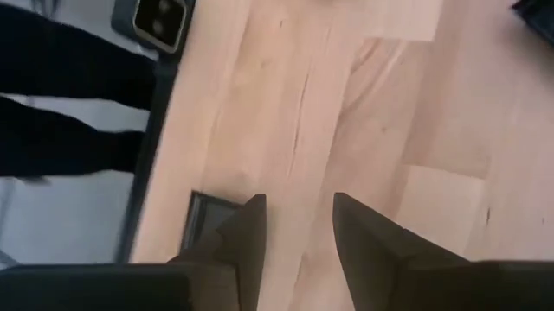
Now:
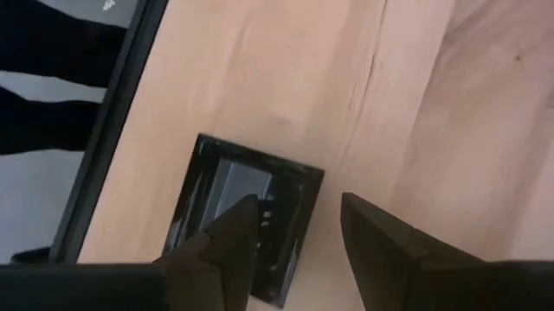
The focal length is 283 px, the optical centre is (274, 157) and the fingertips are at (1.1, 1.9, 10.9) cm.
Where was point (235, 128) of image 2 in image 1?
[215, 182]
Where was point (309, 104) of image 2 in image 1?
[260, 163]
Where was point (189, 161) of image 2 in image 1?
[187, 210]
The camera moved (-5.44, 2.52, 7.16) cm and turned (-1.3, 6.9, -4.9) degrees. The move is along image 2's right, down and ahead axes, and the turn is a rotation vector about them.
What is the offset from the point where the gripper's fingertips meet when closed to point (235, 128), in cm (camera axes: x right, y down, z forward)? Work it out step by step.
In image 1: (215, 182)
Lens distortion: small
Without the rotation = (215, 182) rotated by (1.3, -6.9, 4.9) degrees = (177, 169)
Disparity in x = 177 - 235 = -58 px
Pixels from centre = 177 - 274 = -97 px
Depth = (focal length * move right - pixels from centre * move ahead) / disparity = (283 * (-5.44) - (-97) * 7.16) / (-58) = (-1539.52 - (-694.52)) / (-58) = -845 / (-58) = 14.6 cm
Right of the camera = (x - centre x) * depth / focal length = (235 - 274) * 14.6 / 283 = -2.0 cm
Down from the camera = (y - centre y) * depth / focal length = (128 - 157) * 14.6 / 283 = -1.5 cm
From the fingertips = (right, down, depth) - fingertips = (-2.0, -1.5, 14.6) - (1.1, 1.9, 10.9) = (-3.1, -3.4, 3.7) cm
Between the fingers? no
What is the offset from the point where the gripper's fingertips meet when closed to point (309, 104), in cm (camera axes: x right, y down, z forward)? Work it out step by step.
In image 1: (260, 163)
Lens distortion: small
Without the rotation = (260, 163) rotated by (1.3, -6.9, 4.9) degrees = (225, 154)
Disparity in x = 225 - 309 = -84 px
Pixels from centre = 225 - 274 = -49 px
Depth = (focal length * move right - pixels from centre * move ahead) / disparity = (283 * (-5.44) - (-49) * 7.16) / (-84) = (-1539.52 - (-350.84)) / (-84) = -1188.68 / (-84) = 14.2 cm
Right of the camera = (x - centre x) * depth / focal length = (309 - 274) * 14.2 / 283 = 1.8 cm
Down from the camera = (y - centre y) * depth / focal length = (104 - 157) * 14.2 / 283 = -2.7 cm
From the fingertips = (right, down, depth) - fingertips = (1.8, -2.7, 14.2) - (1.1, 1.9, 10.9) = (0.7, -4.6, 3.3) cm
Between the fingers? no
